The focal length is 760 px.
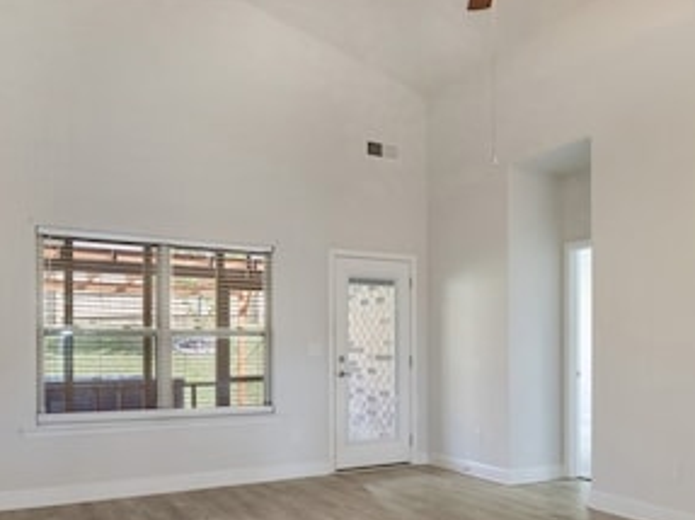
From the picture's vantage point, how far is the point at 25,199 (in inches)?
245

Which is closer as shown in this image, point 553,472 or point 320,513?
point 320,513

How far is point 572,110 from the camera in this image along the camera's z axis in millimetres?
5833

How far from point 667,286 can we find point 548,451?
7.46 ft

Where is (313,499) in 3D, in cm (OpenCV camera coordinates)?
(-25, 191, 597)

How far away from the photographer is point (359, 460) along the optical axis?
7.18 meters

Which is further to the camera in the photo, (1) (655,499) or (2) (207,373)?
(2) (207,373)

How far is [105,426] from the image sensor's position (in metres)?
6.30

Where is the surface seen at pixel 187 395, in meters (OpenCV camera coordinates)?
(-1.33, 1.18, 6.68)

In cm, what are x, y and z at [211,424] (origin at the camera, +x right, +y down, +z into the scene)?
(-113, 143, 666)

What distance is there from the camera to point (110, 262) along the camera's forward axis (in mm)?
6513

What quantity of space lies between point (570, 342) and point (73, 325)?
414cm

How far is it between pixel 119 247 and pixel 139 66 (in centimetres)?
150

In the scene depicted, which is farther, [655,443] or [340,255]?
[340,255]

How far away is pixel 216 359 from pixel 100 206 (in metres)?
1.57

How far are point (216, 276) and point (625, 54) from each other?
12.6 feet

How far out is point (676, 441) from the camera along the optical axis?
4.70 m

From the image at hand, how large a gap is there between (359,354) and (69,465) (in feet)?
8.72

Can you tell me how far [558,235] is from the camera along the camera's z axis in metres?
6.73

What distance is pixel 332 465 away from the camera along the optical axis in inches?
278

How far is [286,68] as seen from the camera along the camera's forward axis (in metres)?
7.20
